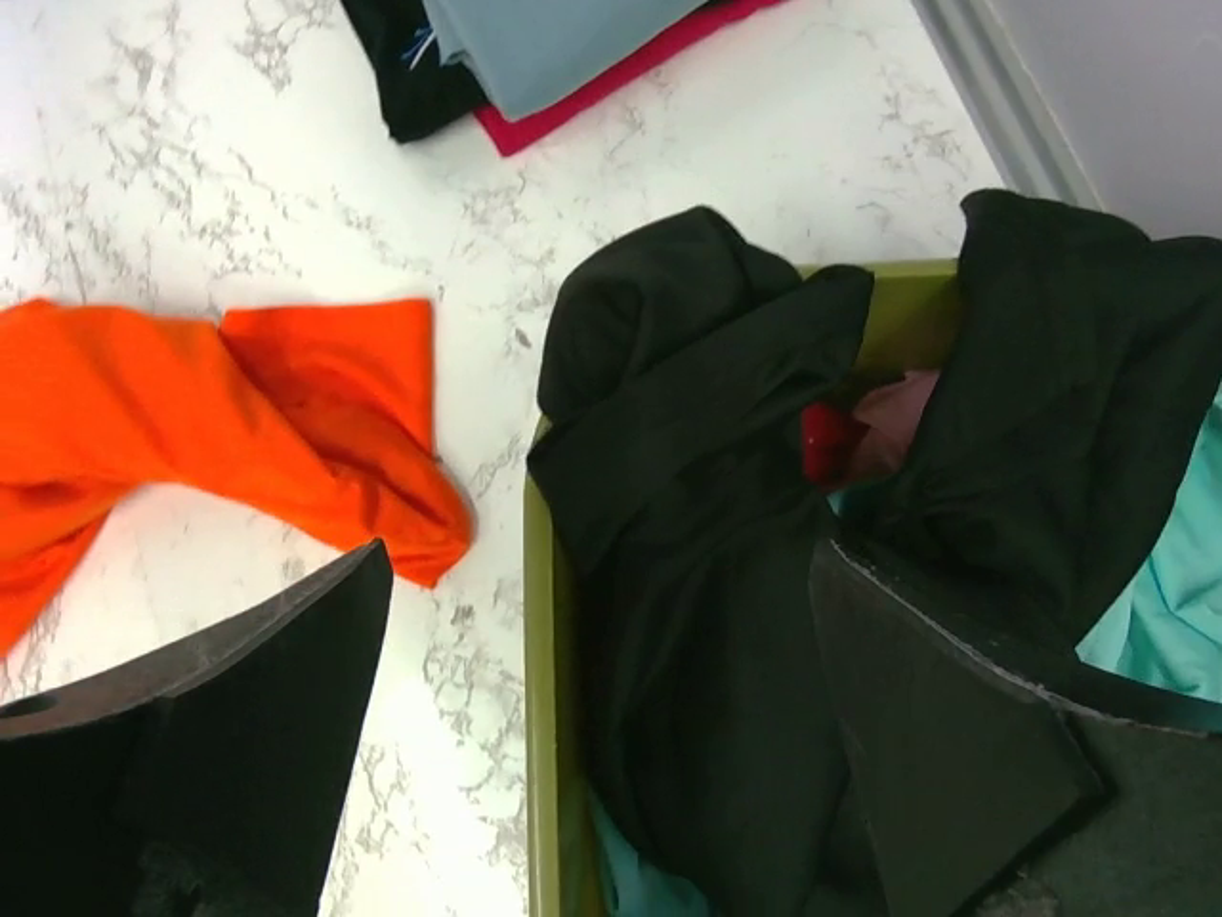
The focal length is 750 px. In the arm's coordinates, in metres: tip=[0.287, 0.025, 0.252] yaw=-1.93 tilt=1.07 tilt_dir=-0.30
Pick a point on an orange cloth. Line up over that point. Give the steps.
Orange cloth: pixel (291, 411)
Going straight down, the gripper lands at: (634, 585)
Error right in the image: about -0.189 m
Error up in the image: about 0.097 m
Image right, in the arm's axes = (cos(yaw), sin(yaw)) = (cos(-1.93), sin(-1.93)) = (-0.352, -0.936)
Image up, in the arm's axes = (-sin(yaw), cos(yaw)) = (0.936, -0.352)
Move = error right * image right + error up * image up = -0.189 * (-0.352, -0.936) + 0.097 * (0.936, -0.352) = (0.157, 0.143) m
Target = tip + move = (0.287, 0.025) + (0.157, 0.143) = (0.444, 0.168) m
Length of the move = sqrt(0.157^2 + 0.143^2) = 0.212 m
Already lined up (within 0.02 m)? 0.212 >= 0.02, so no
